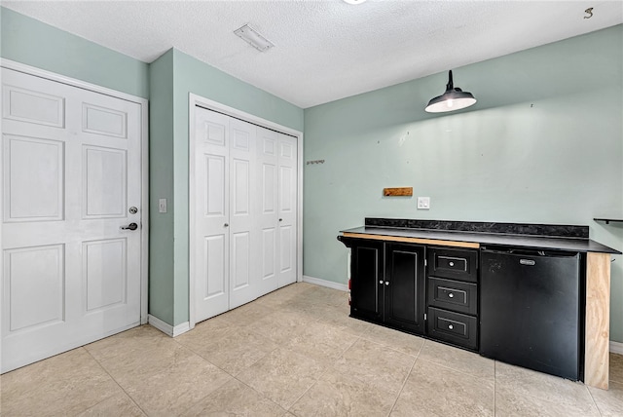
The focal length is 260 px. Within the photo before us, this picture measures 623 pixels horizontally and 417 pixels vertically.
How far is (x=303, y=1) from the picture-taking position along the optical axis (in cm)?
178

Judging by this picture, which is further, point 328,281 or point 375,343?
point 328,281

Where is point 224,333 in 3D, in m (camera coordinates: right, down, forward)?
(-0.80, 1.14, 2.37)

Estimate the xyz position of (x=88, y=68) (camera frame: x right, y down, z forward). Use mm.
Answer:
(-1866, -1167, 2166)

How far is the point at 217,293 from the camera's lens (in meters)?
2.74

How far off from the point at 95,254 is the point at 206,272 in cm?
93

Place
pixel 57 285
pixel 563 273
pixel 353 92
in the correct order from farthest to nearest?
pixel 353 92 > pixel 57 285 > pixel 563 273

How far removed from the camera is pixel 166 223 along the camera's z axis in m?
2.38

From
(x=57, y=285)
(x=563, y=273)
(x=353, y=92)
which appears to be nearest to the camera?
(x=563, y=273)

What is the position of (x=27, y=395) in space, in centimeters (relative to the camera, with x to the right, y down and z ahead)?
(-175, 115, 160)

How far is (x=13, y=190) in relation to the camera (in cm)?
184

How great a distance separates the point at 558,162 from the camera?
221 centimetres

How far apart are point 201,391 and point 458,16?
3138mm

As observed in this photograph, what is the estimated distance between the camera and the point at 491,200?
2.47 m

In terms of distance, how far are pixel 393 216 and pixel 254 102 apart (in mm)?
2122

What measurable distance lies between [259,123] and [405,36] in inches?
69.6

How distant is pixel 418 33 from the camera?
6.91ft

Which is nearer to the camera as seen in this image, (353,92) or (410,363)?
(410,363)

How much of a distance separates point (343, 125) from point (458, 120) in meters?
1.36

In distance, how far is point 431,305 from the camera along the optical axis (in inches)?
87.7

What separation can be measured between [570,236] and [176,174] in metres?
3.40

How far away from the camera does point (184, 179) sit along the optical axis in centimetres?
238
